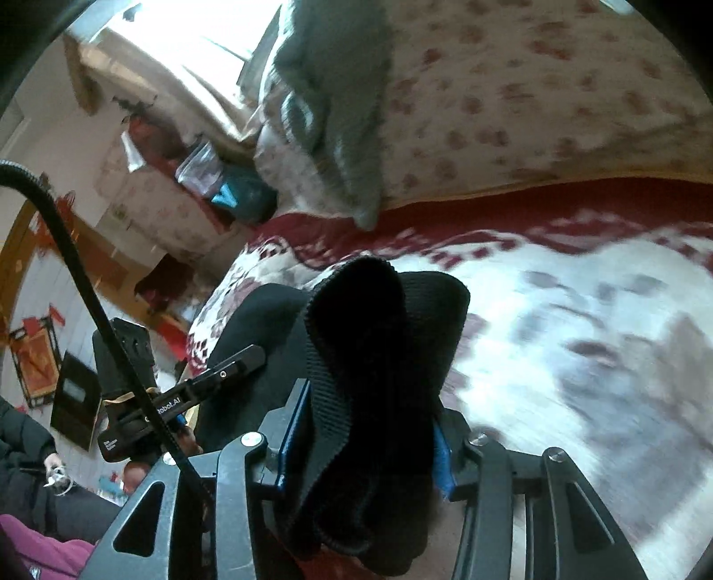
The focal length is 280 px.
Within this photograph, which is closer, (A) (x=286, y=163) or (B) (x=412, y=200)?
(B) (x=412, y=200)

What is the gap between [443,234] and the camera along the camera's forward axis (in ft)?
1.104

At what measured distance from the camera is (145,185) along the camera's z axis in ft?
3.505

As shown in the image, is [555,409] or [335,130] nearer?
[555,409]

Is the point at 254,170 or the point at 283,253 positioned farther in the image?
the point at 254,170

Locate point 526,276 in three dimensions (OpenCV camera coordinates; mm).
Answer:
(141, -34, 198)

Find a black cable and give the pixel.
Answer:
[89, 304]

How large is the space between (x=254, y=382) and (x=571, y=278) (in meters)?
0.263

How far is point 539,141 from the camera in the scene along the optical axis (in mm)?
218

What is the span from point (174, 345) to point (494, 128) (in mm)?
1804

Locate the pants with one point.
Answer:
(379, 357)

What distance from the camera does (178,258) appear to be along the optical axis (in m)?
1.327

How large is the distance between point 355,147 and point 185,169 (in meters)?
0.742

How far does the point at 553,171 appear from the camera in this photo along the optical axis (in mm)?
227

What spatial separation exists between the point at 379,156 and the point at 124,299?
6.435ft

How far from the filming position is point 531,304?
0.179 meters

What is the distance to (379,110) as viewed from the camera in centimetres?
36.8

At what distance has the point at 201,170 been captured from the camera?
0.792 meters

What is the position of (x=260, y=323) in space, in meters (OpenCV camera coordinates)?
(-0.083, 0.005, 0.222)
